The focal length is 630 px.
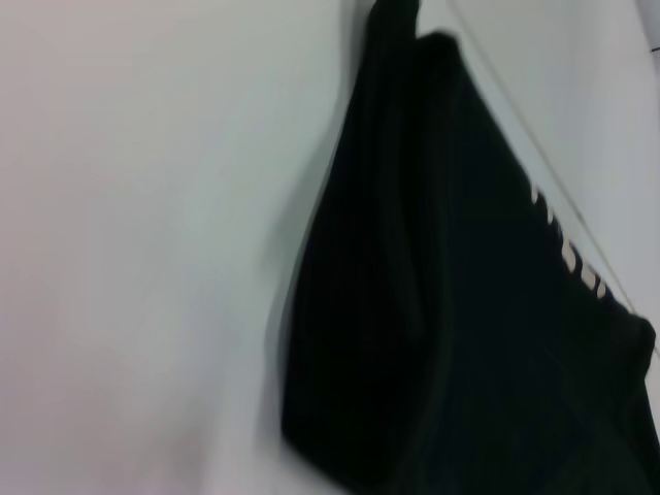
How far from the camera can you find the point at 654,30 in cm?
109.8

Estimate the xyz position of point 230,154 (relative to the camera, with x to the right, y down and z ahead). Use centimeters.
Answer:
(-3.2, -3.4, 21.7)

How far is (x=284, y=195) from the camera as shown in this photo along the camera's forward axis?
238mm

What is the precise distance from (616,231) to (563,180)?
0.20m

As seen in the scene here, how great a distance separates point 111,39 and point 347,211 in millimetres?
108

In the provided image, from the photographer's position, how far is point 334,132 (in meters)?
0.27

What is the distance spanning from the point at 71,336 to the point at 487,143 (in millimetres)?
265

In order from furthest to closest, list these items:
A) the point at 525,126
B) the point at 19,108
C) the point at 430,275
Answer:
the point at 525,126 → the point at 430,275 → the point at 19,108

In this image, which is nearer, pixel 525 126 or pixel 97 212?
pixel 97 212

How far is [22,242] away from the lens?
0.15m

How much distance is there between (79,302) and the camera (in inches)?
6.45

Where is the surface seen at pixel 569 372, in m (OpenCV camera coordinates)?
(0.177, 0.087, 0.454)

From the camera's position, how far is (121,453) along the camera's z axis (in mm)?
168

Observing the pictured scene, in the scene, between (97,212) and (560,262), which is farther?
(560,262)

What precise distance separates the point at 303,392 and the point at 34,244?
108 mm

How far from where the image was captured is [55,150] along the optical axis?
164mm

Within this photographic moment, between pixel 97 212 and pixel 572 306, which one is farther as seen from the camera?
pixel 572 306

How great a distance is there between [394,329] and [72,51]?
0.455ft

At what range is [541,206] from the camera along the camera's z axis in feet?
1.36

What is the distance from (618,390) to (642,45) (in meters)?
0.75

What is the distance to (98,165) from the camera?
174 millimetres

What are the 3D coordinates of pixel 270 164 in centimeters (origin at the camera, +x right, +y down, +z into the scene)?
(-1.9, -3.3, 23.4)

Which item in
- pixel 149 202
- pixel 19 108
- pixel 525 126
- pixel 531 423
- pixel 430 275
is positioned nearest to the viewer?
pixel 19 108
